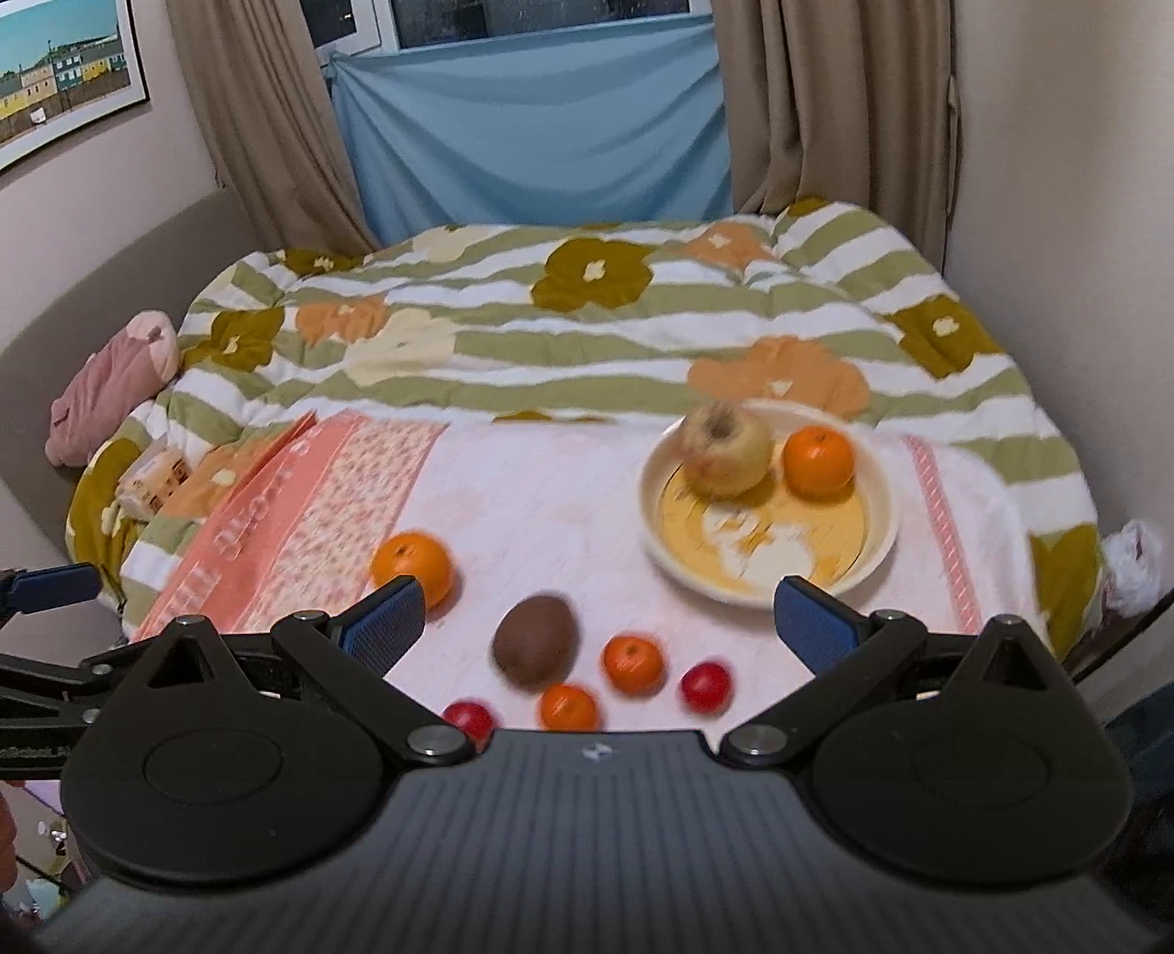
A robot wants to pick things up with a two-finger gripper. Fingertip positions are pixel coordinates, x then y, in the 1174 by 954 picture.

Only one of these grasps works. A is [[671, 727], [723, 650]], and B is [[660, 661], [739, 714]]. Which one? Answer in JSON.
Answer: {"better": "A", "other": "blocked"}

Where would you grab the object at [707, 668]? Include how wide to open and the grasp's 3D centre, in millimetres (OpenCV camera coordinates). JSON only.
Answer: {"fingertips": [[696, 728], [712, 658]], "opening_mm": 49, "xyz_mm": [68, 147, 306]}

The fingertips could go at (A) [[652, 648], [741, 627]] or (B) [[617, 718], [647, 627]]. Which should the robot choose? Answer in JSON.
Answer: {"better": "B", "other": "finger_hits_object"}

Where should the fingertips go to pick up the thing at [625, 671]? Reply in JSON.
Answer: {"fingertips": [[586, 678], [680, 662]]}

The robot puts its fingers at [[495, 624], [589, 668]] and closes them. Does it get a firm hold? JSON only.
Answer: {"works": true}

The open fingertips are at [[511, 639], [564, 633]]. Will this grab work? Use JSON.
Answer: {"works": false, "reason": "too_narrow"}

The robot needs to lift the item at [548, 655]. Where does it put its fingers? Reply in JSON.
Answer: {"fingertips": [[488, 681], [585, 611]]}

